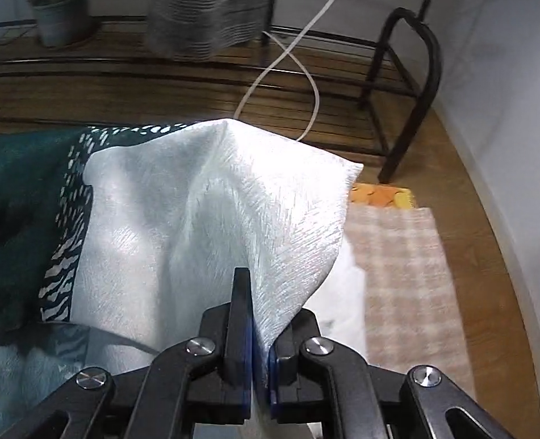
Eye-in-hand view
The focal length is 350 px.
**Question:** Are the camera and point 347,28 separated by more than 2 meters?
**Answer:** no

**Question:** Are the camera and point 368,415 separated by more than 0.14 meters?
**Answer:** no

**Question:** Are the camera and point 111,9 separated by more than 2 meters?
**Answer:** no

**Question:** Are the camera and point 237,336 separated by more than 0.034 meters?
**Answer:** yes

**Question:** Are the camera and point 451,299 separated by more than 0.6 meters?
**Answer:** no

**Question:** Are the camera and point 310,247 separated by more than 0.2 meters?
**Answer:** no

